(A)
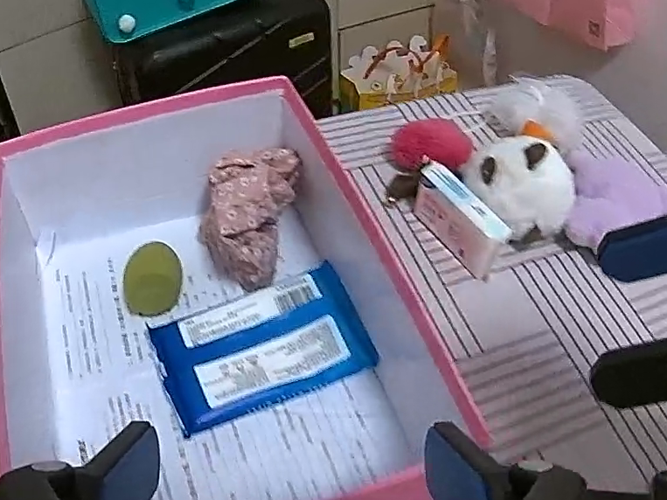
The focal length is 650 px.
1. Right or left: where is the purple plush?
Right
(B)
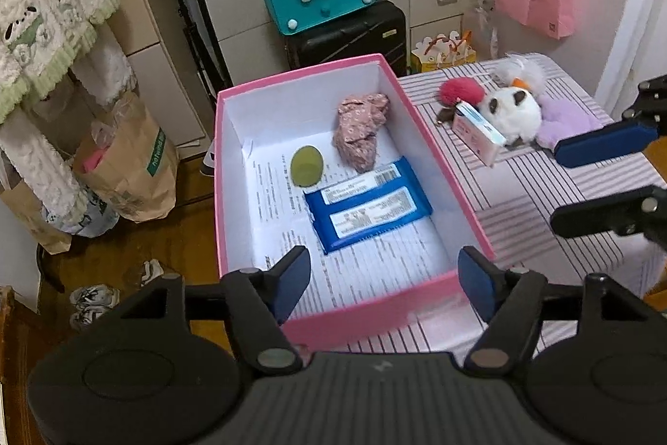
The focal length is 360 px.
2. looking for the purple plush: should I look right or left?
Right
